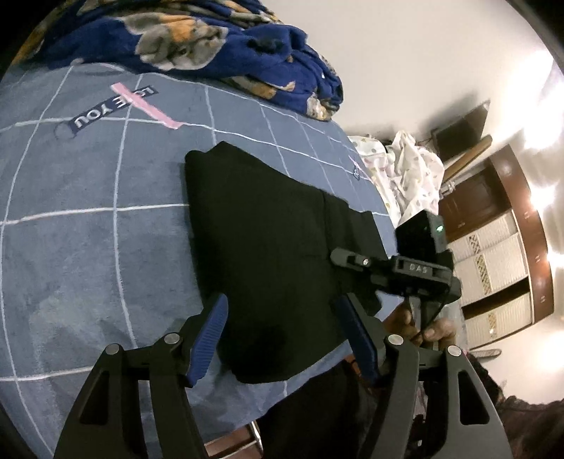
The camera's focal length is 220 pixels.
<question>How distant is the surface at (361, 400) from the surface at (359, 260)? Round it.</question>
<answer>22 cm</answer>
<question>Tell me the distance from the camera to the surface at (359, 260). Round it.</question>
<answer>I'd estimate 24 cm.</answer>
<question>Can you tell how far the surface at (245, 109) is from the camera? Round it.</question>
<answer>34 cm.</answer>
